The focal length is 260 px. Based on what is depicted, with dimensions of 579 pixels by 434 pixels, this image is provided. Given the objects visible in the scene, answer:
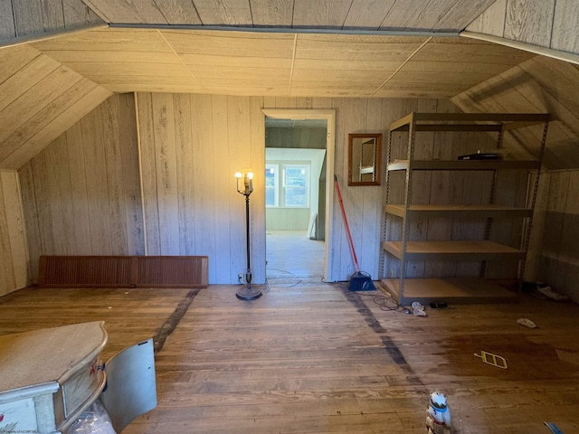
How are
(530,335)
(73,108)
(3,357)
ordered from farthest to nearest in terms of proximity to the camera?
(73,108)
(530,335)
(3,357)

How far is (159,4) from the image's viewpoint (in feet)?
4.25

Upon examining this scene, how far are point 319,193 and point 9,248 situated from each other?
17.7 ft

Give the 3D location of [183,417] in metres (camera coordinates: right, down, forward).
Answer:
(-0.57, 1.08, 1.40)

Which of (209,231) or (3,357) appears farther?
(209,231)

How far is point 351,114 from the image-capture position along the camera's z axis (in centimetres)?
310

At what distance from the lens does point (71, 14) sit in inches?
50.7

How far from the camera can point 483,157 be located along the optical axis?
2.60 meters

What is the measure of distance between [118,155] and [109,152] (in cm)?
12

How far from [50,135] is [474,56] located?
13.7ft

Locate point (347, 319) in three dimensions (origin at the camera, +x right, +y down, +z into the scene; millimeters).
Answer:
(540, 951, 2416)

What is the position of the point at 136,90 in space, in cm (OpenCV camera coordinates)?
(-167, -137, 284)

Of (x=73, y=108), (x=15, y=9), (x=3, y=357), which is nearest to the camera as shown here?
(x=3, y=357)

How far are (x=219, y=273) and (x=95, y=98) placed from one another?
2373 millimetres

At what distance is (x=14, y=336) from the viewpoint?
1006 millimetres

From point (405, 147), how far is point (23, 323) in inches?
168

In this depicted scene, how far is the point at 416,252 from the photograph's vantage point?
2.58 meters

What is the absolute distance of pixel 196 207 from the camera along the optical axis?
3133 millimetres

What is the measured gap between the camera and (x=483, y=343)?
205 cm

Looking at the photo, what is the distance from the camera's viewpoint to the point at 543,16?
104 cm

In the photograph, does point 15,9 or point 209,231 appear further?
point 209,231

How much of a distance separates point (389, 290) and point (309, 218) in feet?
15.0

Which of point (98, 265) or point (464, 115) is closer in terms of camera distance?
point (464, 115)
